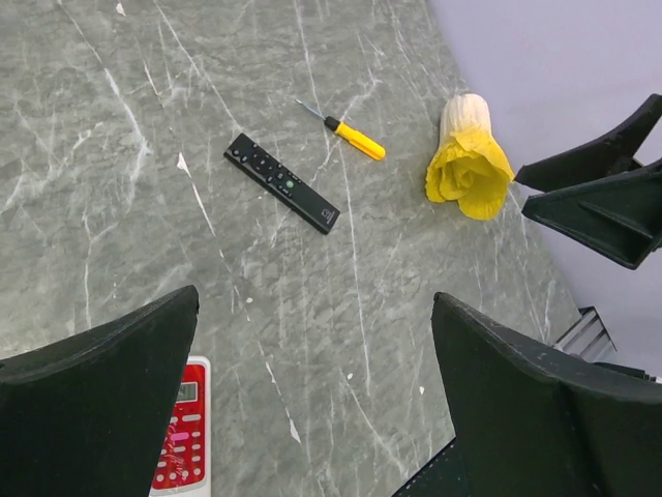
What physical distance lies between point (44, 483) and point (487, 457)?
93mm

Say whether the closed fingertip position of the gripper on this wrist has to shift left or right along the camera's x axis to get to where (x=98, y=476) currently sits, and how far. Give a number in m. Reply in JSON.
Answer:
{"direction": "left", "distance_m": 0.045}

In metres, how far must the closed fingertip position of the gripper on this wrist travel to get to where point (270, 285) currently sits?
0.30

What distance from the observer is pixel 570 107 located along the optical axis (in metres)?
0.70

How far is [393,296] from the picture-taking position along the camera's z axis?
52.5 cm

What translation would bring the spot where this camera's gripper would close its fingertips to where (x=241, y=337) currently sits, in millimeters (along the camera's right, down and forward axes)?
(-82, 68, 256)

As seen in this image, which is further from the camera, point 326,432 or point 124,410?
point 326,432

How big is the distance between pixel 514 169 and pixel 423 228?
341 mm

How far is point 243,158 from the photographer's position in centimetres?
45.6

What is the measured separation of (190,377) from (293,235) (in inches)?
7.61

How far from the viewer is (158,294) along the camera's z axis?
378mm

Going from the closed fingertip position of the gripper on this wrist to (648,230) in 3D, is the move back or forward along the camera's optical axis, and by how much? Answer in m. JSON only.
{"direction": "forward", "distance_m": 0.112}

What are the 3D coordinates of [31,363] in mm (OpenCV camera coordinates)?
(-58, 22, 78)

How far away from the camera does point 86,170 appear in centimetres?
37.8

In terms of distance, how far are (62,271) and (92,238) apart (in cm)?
3.8

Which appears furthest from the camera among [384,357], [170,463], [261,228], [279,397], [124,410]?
[384,357]

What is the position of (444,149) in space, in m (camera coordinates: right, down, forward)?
(0.167, -0.148, 0.590)

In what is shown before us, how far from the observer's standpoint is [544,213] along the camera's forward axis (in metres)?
0.29

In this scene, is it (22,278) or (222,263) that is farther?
(222,263)

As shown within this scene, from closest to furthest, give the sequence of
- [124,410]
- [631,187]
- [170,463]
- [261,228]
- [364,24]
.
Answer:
[124,410] → [631,187] → [170,463] → [261,228] → [364,24]

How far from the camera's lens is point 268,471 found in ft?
1.24

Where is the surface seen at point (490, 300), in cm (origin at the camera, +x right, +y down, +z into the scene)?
(24.8, 7.6, 62.2)

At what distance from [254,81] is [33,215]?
0.985 feet

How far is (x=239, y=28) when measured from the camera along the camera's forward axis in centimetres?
53.1

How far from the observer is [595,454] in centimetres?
5.9

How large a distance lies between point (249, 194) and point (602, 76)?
61.0 centimetres

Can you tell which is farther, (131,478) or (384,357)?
(384,357)
